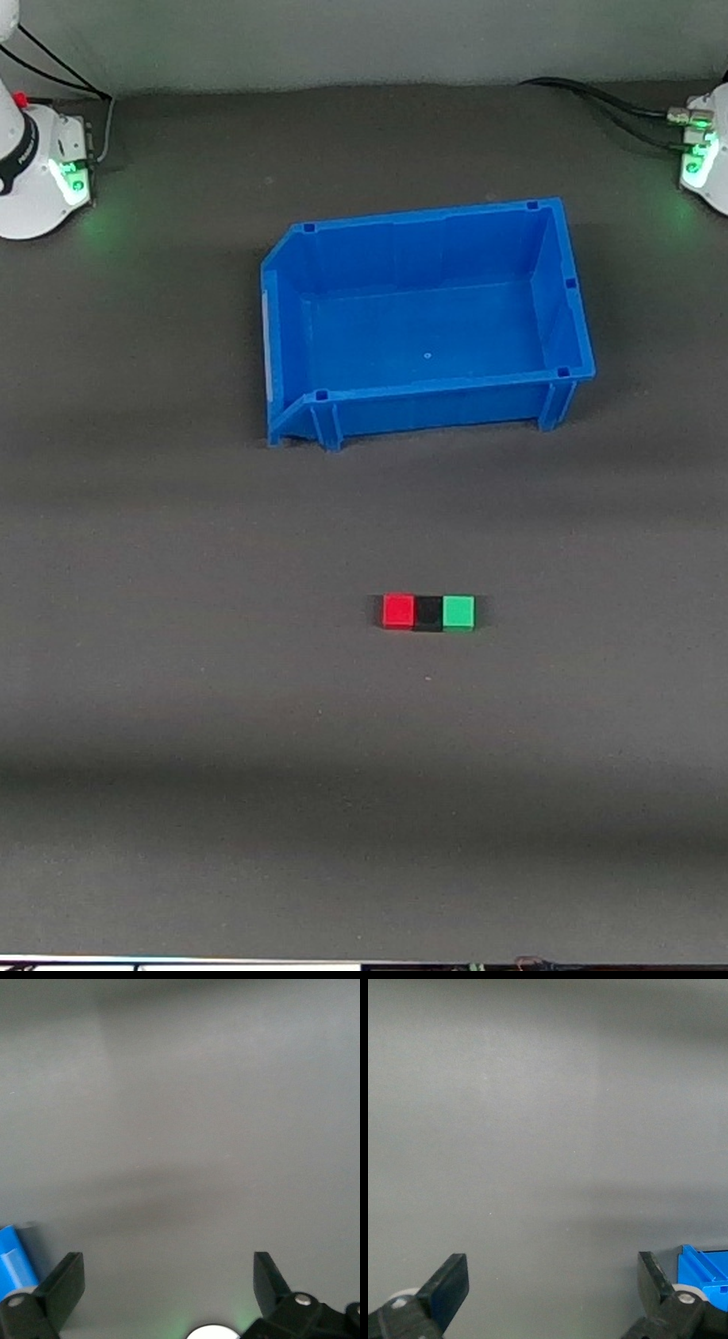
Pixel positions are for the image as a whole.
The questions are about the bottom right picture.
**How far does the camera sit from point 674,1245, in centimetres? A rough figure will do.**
59 centimetres

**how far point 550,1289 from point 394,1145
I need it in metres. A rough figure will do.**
0.43 metres

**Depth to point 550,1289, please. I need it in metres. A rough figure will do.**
0.62 metres

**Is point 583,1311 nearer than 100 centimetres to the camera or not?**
yes

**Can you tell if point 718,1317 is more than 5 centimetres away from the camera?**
yes

